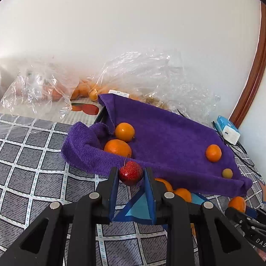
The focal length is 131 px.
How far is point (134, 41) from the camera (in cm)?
33.3
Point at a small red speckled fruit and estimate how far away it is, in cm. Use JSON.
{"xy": [131, 173], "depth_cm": 10.9}
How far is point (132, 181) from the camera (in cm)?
10.9
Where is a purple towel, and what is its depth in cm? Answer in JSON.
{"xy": [165, 130], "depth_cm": 31.4}
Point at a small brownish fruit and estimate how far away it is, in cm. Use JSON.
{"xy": [227, 173], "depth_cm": 22.3}
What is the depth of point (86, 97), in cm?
34.9
